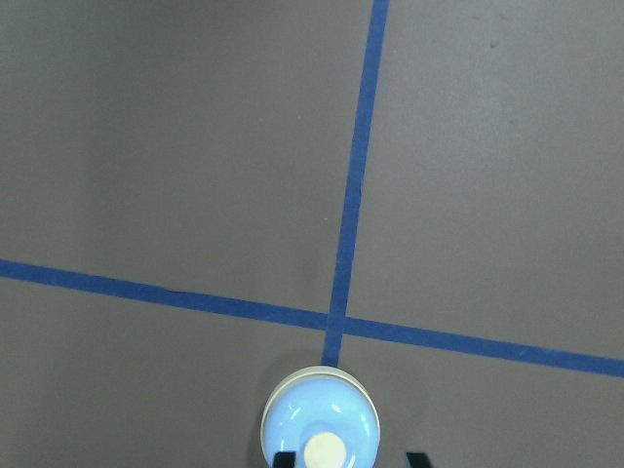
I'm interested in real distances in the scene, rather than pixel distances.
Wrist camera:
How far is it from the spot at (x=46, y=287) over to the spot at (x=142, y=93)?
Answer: Somewhere around 129 millimetres.
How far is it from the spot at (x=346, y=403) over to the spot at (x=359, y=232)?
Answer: Somewhere around 96 millimetres.
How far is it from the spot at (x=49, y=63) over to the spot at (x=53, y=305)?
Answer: Somewhere around 149 millimetres.
